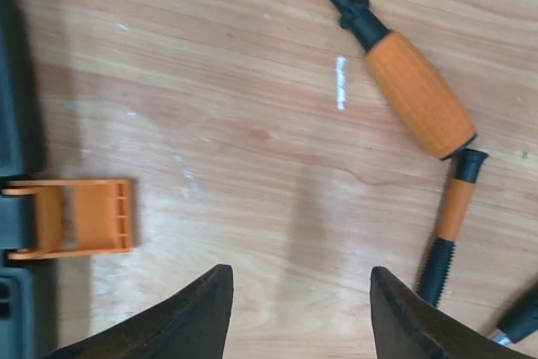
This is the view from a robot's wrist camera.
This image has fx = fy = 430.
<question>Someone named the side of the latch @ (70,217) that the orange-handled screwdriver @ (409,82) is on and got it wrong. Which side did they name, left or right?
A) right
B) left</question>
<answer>B</answer>
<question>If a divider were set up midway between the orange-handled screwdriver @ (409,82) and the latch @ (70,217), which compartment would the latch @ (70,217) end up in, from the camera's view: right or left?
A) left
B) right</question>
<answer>A</answer>
